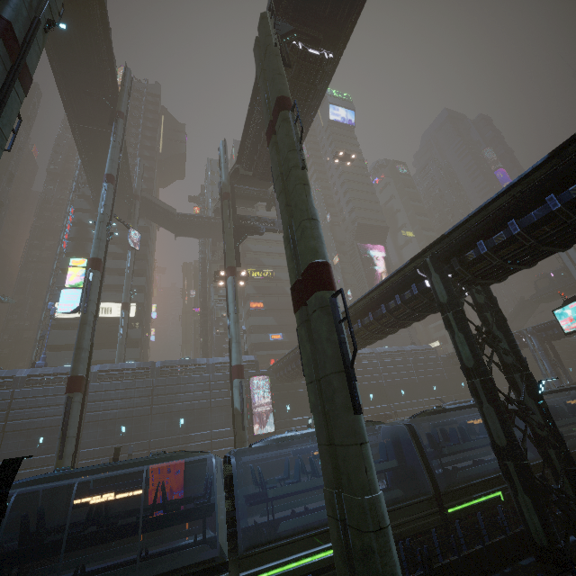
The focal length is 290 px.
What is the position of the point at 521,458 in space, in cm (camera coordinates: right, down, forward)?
(848, 619, 1046)

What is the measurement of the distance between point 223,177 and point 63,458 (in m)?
26.9

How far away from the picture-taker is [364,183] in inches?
2968

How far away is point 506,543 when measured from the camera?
10.3m

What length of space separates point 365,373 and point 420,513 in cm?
3044

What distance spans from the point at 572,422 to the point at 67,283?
114 feet

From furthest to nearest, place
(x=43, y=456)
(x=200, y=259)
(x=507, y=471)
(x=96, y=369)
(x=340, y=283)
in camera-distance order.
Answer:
(x=340, y=283)
(x=200, y=259)
(x=96, y=369)
(x=43, y=456)
(x=507, y=471)

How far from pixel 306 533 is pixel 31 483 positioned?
876 cm

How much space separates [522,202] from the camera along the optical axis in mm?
10453

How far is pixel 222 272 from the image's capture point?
3488 cm

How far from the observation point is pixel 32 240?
70750mm

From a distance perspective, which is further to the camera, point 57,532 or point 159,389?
point 159,389

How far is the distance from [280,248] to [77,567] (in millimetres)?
51985

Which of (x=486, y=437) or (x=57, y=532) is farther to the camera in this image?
(x=486, y=437)

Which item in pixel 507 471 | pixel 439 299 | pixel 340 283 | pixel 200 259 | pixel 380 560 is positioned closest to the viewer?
pixel 380 560

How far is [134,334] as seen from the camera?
1718 inches

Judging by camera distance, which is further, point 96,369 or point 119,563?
point 96,369

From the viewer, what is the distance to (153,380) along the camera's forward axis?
3184cm

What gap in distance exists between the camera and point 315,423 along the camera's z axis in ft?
30.0

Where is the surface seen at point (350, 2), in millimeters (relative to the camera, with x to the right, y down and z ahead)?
(4018, -18355, 18500)

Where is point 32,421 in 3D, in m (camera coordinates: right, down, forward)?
(-23.60, 12.36, 26.64)

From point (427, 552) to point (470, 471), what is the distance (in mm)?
5152

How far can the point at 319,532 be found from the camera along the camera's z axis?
382 inches
